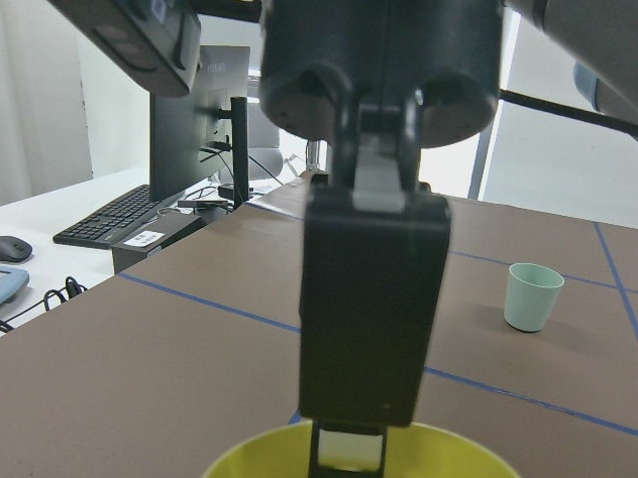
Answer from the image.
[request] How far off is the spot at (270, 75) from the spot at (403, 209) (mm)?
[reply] As the crow flies, the spot at (403, 209) to the spot at (270, 75) is 59 millimetres.
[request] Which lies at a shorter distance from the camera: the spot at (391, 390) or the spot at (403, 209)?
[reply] The spot at (391, 390) and the spot at (403, 209) differ in depth, and the closer of them is the spot at (403, 209).
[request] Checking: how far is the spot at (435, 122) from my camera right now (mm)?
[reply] The camera depth at the spot at (435, 122) is 141 millimetres.
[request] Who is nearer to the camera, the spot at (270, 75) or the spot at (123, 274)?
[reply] Checking the spot at (270, 75) against the spot at (123, 274), the one with less depth is the spot at (270, 75).
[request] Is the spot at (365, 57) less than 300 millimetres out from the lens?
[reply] Yep
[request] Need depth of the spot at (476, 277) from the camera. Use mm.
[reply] In camera coordinates, the spot at (476, 277) has a depth of 859 millimetres.
